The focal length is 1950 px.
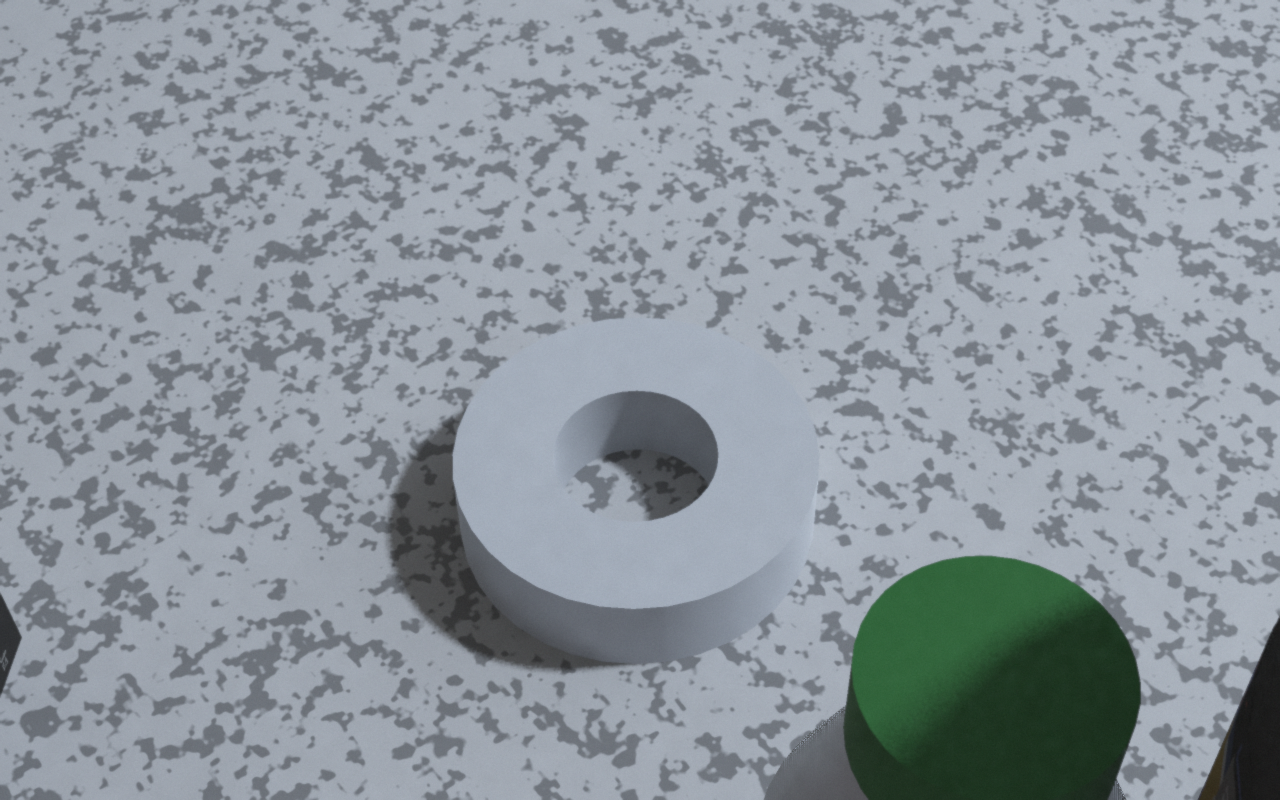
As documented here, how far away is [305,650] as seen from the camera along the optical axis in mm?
373

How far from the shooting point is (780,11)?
19.28 inches

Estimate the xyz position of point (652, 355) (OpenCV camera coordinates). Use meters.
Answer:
(0.003, -0.009, 0.393)

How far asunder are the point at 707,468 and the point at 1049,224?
0.11 meters

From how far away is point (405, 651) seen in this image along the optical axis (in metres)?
0.37

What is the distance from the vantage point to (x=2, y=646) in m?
0.36

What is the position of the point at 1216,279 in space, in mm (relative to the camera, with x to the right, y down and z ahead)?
(127, -27, 430)

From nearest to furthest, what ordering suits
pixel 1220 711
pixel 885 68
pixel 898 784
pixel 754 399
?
pixel 898 784 < pixel 1220 711 < pixel 754 399 < pixel 885 68

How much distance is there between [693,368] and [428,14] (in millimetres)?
149

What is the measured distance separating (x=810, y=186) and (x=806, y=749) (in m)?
0.23

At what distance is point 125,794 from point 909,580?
195mm

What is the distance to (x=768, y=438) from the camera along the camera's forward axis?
1.245 ft

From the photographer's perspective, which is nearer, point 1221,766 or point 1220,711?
point 1221,766

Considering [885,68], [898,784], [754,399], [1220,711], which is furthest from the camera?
[885,68]

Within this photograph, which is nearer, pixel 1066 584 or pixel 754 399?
pixel 1066 584

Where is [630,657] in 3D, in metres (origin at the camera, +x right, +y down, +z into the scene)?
(-0.002, 0.049, 0.368)

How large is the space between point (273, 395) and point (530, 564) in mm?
83

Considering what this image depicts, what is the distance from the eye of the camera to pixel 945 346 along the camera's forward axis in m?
0.42

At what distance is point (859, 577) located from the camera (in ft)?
1.25

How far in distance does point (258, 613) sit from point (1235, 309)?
0.22 meters

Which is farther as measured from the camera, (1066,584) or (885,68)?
(885,68)

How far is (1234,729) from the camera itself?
19.9 cm

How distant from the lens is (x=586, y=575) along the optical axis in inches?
14.16
